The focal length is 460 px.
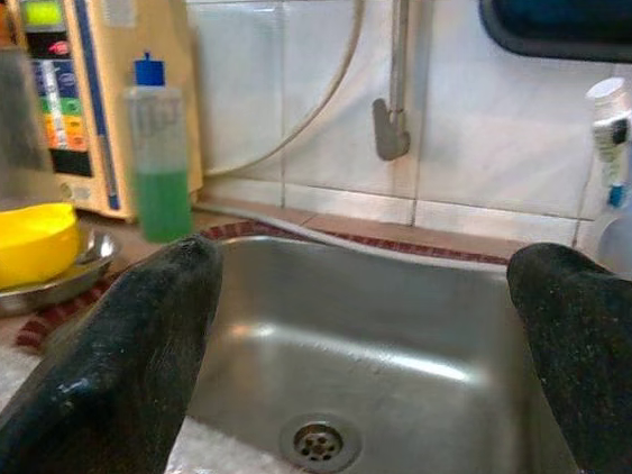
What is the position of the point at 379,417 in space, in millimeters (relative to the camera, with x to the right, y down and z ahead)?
(70, 197, 493)

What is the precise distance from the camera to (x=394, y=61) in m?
0.51

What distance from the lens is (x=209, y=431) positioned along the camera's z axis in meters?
0.23

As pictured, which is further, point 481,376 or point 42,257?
point 481,376

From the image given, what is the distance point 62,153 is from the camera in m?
0.55

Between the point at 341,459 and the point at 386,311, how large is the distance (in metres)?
0.17

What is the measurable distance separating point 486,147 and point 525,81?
0.272 feet

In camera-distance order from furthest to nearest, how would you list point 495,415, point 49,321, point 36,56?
point 36,56
point 495,415
point 49,321

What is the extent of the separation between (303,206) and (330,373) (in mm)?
235

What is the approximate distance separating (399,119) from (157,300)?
0.48 metres

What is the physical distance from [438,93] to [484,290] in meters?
0.24

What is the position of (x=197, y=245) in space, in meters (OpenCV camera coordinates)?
(-0.024, 0.002, 0.093)

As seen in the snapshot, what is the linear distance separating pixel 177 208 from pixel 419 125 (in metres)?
0.31

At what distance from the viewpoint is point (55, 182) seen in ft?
1.85

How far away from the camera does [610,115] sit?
382 mm

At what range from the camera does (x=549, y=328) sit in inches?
3.30

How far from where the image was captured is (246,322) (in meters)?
0.60

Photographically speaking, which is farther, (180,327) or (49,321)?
(49,321)

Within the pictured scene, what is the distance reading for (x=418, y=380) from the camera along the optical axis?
536 mm

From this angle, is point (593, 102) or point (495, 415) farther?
point (495, 415)

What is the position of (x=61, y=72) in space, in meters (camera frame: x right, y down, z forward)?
(-0.287, -0.185, 0.506)

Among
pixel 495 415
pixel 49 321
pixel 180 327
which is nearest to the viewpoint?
pixel 180 327

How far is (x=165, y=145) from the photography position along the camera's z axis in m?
0.49
